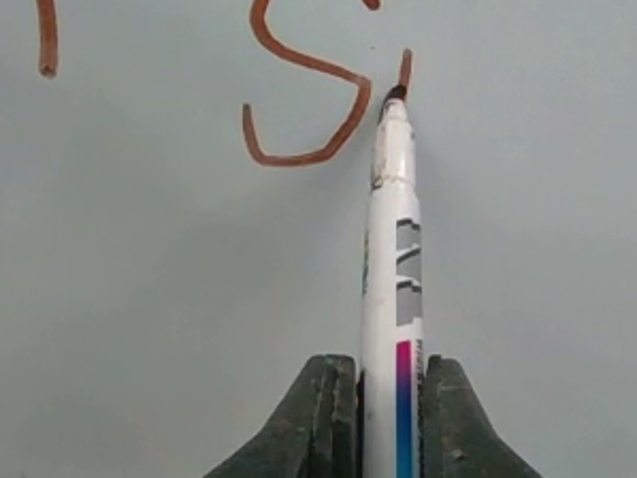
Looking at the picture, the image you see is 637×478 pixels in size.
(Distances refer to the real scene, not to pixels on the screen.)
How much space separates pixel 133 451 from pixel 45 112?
3.78 inches

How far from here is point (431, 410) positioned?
4.59 inches

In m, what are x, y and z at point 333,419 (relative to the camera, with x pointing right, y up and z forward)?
(0.002, -0.022, 0.112)

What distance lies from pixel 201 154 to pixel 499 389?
99mm

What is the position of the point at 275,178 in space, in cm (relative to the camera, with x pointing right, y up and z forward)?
(-0.9, 1.3, 20.7)

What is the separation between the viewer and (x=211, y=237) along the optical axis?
0.704 ft

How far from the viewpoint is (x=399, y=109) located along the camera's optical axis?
7.49 inches

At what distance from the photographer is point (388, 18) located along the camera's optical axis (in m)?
0.187

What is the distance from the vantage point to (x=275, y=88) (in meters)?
0.195

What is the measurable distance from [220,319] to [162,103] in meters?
0.056

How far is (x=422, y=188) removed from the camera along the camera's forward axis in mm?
209

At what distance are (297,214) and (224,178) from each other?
18 mm

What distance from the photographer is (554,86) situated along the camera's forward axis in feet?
0.641

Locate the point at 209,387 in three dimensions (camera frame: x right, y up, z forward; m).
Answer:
(-0.027, -0.037, 0.237)

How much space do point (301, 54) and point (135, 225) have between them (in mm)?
54

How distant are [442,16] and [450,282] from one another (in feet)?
0.218

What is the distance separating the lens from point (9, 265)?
21.5 cm

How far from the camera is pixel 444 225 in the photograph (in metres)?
0.214
